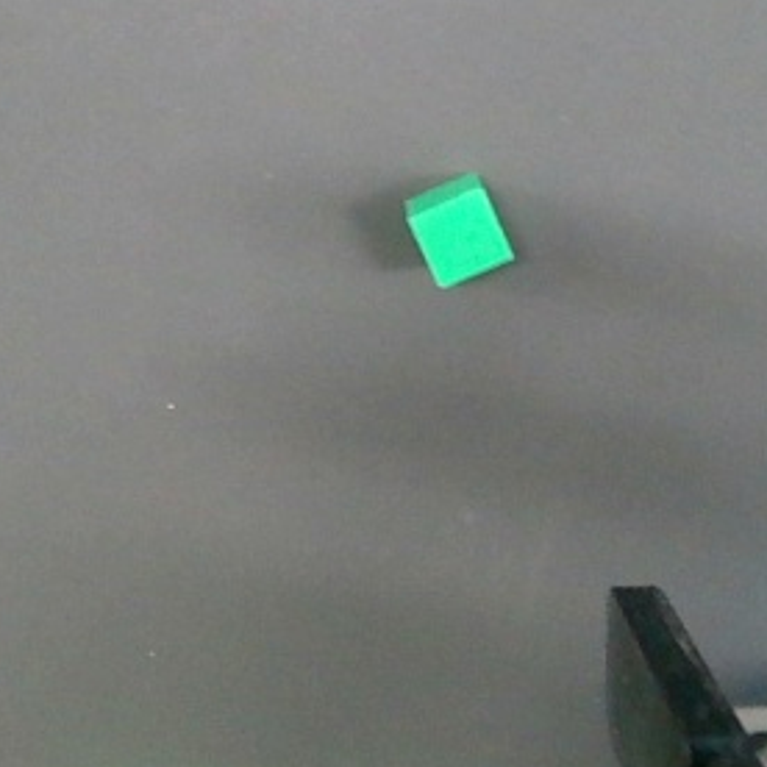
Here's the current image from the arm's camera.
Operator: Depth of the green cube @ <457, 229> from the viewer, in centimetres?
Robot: The green cube @ <457, 229> sits about 47.5 centimetres away.
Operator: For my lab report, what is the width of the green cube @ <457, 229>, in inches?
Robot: It measures about 1.4 inches.
